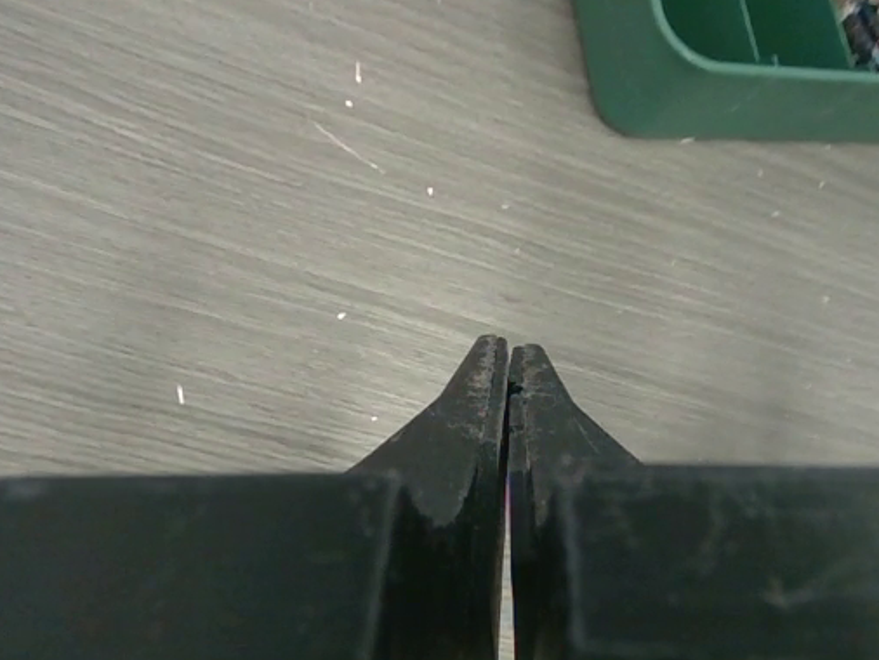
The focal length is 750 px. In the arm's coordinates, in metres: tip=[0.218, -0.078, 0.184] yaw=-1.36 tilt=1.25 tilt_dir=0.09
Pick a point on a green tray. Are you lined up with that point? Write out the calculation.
Green tray: pixel (704, 13)
Going straight down, the gripper lands at: (362, 459)
Error right in the picture ~ 0.150 m
Error up in the picture ~ 0.225 m
Picture right, in the arm's axes = (cos(yaw), sin(yaw)) = (cos(-1.36), sin(-1.36)) = (0.209, -0.978)
Picture up, in the arm's axes = (-sin(yaw), cos(yaw)) = (0.978, 0.209)
Move = error right * picture right + error up * picture up = 0.150 * (0.209, -0.978) + 0.225 * (0.978, 0.209) = (0.251, -0.100) m
Goal = tip + move = (0.218, -0.078) + (0.251, -0.100) = (0.469, -0.178) m
Length of the move = sqrt(0.251**2 + (-0.100)**2) = 0.270 m
Lined up (within 0.02 m)? 0.270 >= 0.02, so no
